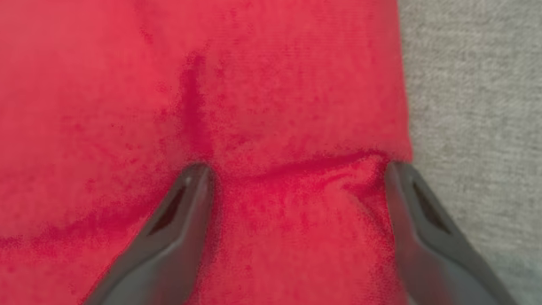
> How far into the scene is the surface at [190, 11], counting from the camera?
11 cm
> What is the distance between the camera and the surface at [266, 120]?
11 cm
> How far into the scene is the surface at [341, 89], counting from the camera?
10 cm
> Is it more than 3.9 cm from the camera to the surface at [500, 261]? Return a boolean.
true
